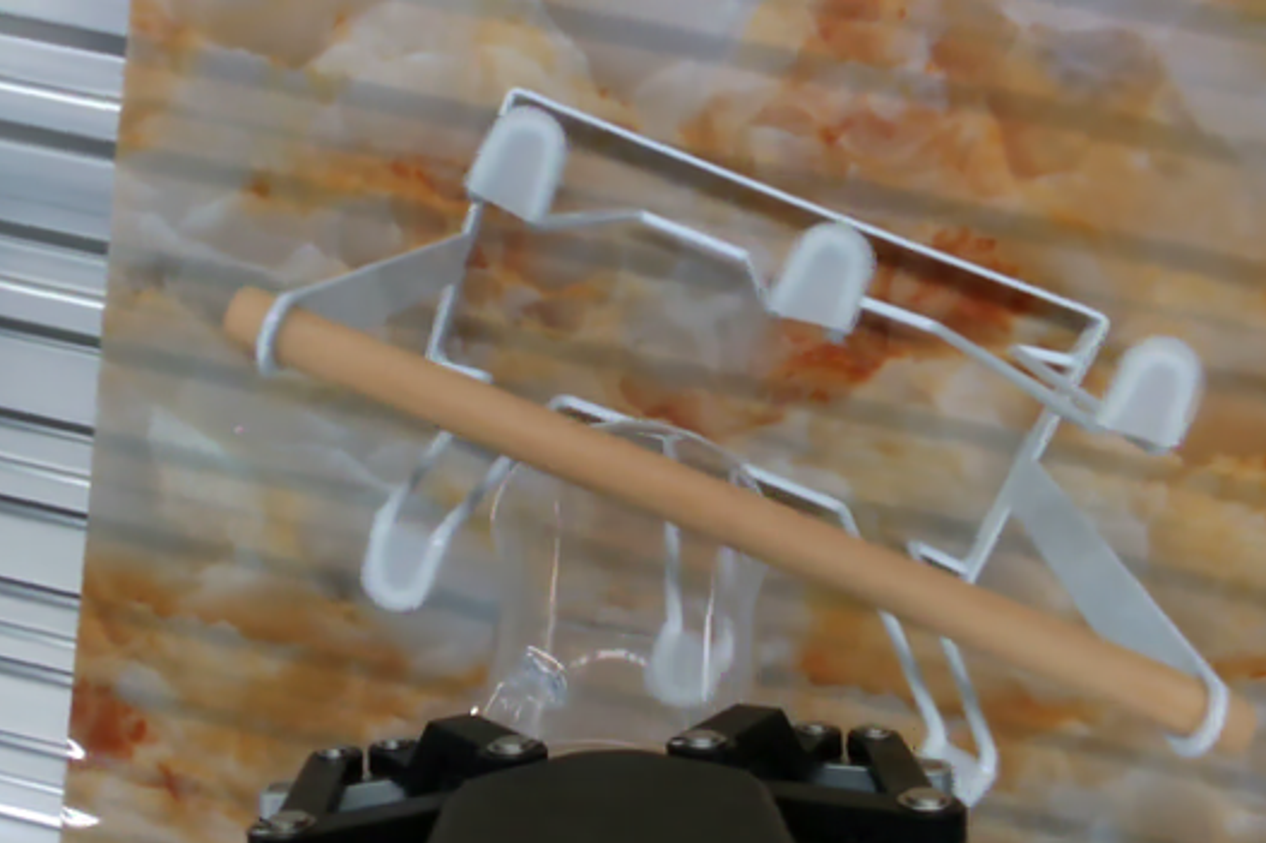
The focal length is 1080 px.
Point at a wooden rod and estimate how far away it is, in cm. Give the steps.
Pixel: (705, 503)
Endpoints: (279, 330), (1203, 710)
Span in the image = √((1203 − 279)² + (710 − 330)²) = 999 px
Real span ≈ 22.6 cm
Depth = focal length × real span / span in the image = 1080 × 22.6 / 999 = 24.4 cm
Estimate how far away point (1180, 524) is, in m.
0.430
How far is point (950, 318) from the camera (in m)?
0.415
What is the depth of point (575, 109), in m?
0.407
